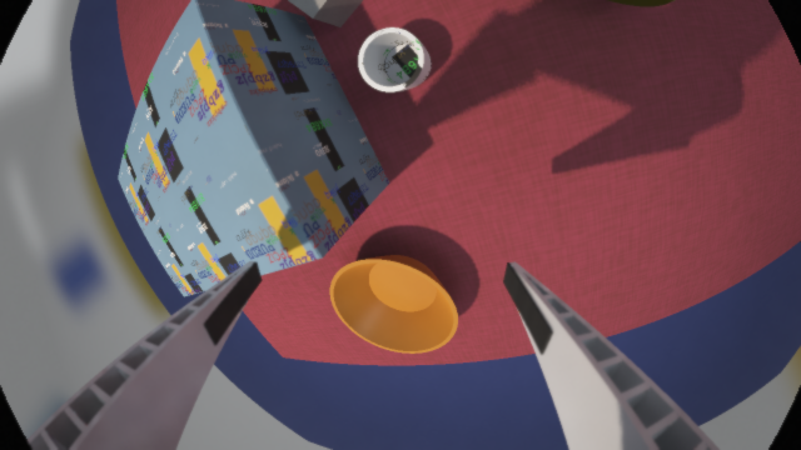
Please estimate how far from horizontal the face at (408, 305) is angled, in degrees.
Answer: 2
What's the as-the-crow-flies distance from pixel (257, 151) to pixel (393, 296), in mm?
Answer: 189
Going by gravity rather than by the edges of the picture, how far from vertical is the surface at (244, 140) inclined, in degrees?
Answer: 89
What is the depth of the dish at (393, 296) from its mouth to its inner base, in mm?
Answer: 34
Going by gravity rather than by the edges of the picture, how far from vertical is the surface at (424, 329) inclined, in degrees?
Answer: 30
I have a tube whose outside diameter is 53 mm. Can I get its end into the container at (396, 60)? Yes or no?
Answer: no
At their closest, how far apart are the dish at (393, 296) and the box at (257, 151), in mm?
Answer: 37
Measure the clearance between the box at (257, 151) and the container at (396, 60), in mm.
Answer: 30
